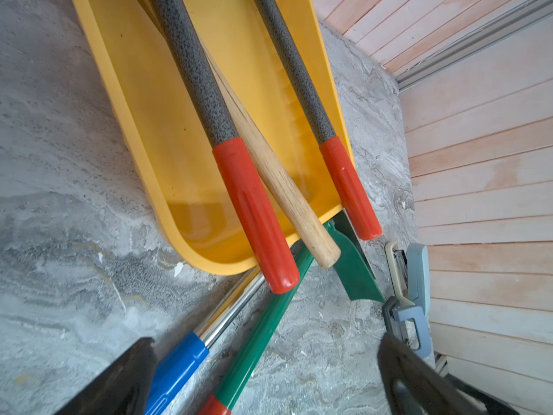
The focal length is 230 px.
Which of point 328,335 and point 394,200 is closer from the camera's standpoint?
point 328,335

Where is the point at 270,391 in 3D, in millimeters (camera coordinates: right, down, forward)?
(-8, 197, 261)

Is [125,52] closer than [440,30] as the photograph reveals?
Yes

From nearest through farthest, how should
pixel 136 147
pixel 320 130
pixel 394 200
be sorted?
pixel 136 147
pixel 320 130
pixel 394 200

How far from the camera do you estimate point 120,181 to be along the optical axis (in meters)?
0.191

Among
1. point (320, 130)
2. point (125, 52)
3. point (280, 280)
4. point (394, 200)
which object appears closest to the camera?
point (280, 280)

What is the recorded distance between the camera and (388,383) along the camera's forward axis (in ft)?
0.284

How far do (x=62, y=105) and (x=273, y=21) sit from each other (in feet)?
0.727

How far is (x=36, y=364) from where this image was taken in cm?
14.4

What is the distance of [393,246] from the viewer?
1.625 feet

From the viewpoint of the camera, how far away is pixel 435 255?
2.185 ft

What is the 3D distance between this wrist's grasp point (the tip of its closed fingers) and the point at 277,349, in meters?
0.209

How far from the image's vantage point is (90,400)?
0.060m

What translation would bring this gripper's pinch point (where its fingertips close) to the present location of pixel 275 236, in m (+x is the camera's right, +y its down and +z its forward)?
(0.004, -0.032, 0.075)

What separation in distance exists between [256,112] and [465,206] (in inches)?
24.07

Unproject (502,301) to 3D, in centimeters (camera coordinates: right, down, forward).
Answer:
(53.2, 20.8, 57.3)

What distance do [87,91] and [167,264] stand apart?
15.0 centimetres

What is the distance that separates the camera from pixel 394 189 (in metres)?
0.555

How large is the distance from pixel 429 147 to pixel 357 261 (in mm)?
516

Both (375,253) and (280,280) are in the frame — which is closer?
(280,280)

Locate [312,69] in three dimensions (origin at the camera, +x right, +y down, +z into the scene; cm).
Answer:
(4.3, -15.6, 28.8)

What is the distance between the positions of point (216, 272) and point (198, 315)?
88 mm

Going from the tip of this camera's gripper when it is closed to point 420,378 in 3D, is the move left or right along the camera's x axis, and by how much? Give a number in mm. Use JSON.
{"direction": "right", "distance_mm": 47}

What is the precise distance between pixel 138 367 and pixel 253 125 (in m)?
0.176

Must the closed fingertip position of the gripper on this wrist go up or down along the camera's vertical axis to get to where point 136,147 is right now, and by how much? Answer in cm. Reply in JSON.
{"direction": "up", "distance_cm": 8.6}

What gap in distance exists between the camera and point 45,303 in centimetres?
15.1

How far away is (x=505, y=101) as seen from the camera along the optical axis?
22.08 inches
